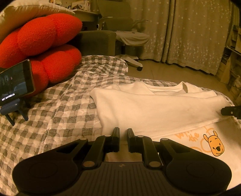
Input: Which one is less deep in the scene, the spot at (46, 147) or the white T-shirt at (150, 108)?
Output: The spot at (46, 147)
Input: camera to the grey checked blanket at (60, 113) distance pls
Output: Roughly 21.1 cm
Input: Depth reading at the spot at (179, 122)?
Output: Roughly 20.0 cm
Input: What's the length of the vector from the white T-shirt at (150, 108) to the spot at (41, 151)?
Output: Roughly 22.4 cm
